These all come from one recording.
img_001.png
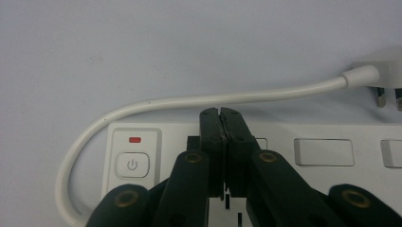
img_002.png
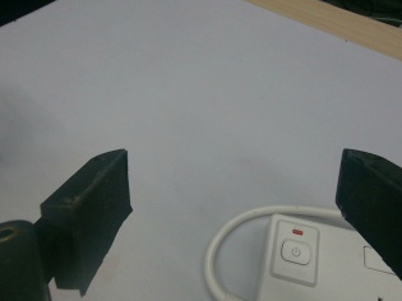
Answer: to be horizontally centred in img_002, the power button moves left.
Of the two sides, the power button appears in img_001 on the left.
